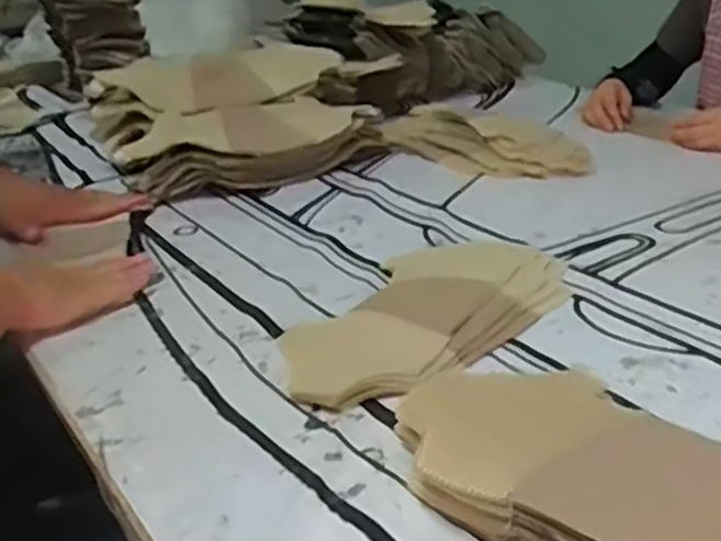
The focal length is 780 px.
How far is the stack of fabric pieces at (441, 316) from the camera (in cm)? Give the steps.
Endpoints: (285, 388), (565, 268)
Real span ≈ 28.4 cm
Apparent span = √((565 − 285)² + (388 − 268)²) = 305 px
Distance = focal length × real span / apparent span = 780 × 28.4 / 305 = 72.6 cm
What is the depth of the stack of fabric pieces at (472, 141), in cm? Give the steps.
Endpoints: (377, 125), (592, 160)
Real span ≈ 32.1 cm
Apparent span = √((592 − 377)² + (160 − 125)²) = 218 px
Distance = focal length × real span / apparent span = 780 × 32.1 / 218 = 114.9 cm
